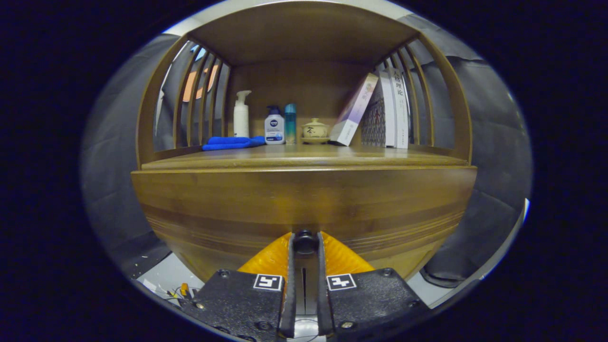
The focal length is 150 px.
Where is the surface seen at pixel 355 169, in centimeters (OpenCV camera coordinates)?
(4.1, -0.3, 12.9)

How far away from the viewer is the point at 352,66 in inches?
15.96

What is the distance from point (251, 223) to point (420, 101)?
1.373 ft

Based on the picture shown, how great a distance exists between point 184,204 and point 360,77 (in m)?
0.622

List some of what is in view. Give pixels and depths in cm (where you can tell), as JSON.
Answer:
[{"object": "countertop", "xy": [304, 156]}, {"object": "small dark round knob", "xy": [305, 242], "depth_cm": 12.4}, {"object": "saucer", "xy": [315, 130], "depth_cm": 39.6}, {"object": "white pump bottle", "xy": [241, 114], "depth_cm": 37.9}, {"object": "folded blue cloth", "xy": [232, 141], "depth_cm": 32.9}, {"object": "white lotion bottle", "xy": [274, 126], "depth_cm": 43.2}]

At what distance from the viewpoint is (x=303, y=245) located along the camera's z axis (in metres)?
0.123

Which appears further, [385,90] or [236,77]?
[236,77]

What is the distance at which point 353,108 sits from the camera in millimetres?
305

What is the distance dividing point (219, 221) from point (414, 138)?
1.347 ft

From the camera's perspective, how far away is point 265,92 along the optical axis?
43.2 cm

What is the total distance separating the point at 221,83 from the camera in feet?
1.257

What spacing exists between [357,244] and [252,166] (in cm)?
14.6

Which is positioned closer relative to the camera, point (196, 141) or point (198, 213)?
point (198, 213)

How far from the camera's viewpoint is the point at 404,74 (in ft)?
0.832

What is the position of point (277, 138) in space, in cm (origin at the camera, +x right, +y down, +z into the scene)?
(-9.2, -11.6, 44.3)

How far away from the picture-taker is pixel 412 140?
30.0cm

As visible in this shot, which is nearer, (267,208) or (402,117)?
(267,208)

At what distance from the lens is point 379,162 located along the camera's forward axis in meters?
0.134
